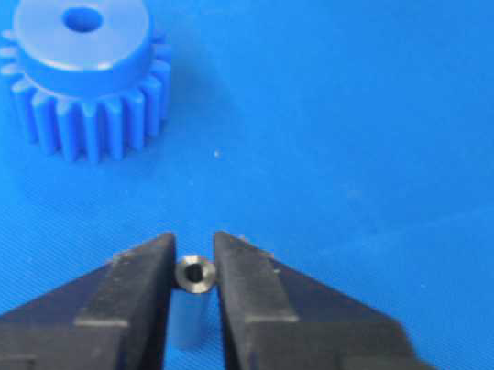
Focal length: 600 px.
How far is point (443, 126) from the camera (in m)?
0.263
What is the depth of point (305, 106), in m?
0.261
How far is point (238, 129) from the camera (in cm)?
25.0
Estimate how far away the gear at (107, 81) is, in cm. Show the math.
Actual span ≈ 6.0 cm
Opposite edges: (7, 81), (170, 81)
Span in the image = 170 − 7 = 163 px
Depth = focal length × actual span / span in the image = 600 × 6.0 / 163 = 22.1 cm
